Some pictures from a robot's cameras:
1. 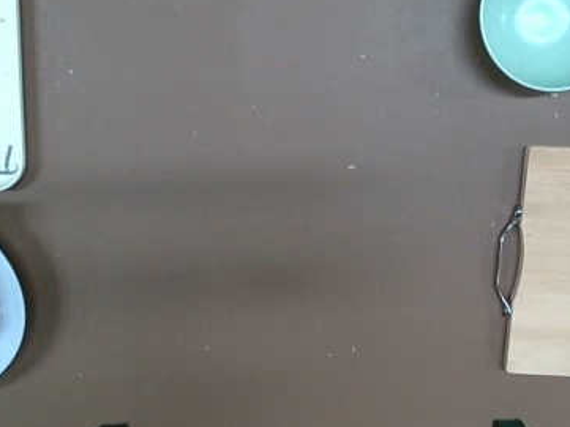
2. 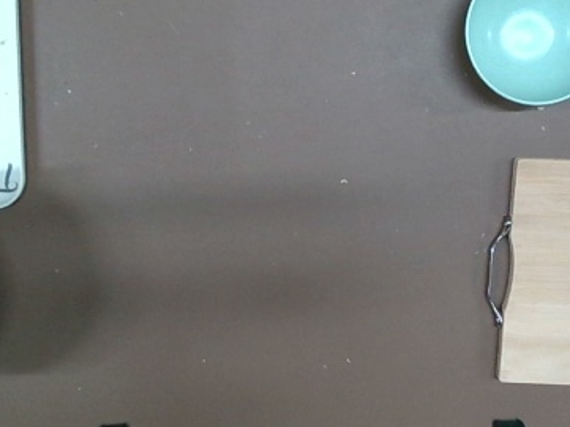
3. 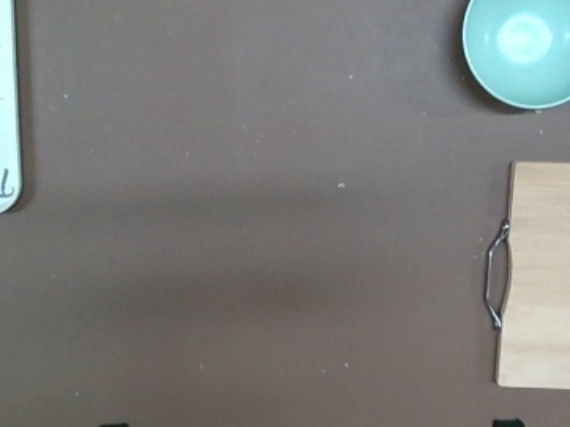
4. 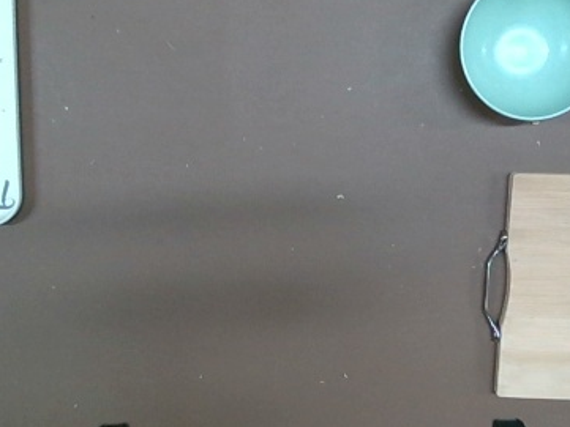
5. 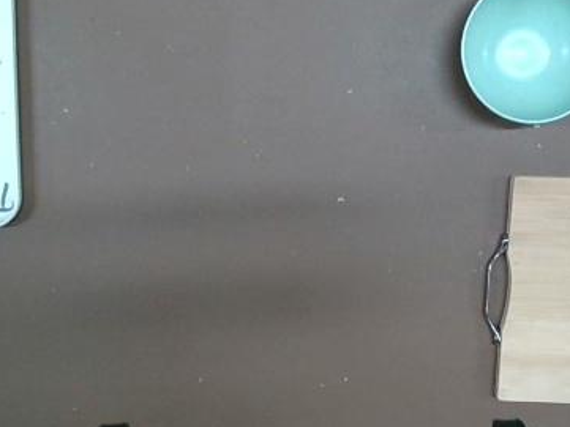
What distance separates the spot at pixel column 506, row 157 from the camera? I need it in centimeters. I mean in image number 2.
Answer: 58.9
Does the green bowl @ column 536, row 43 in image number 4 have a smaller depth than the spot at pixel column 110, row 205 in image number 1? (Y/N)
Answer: Y.
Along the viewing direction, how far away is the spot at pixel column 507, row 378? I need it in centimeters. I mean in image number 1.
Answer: 62.3
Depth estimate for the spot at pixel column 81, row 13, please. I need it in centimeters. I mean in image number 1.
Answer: 60.7
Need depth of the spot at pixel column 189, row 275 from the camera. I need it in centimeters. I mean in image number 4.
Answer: 65.3
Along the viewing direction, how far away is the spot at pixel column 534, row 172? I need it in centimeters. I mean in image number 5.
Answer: 58.5
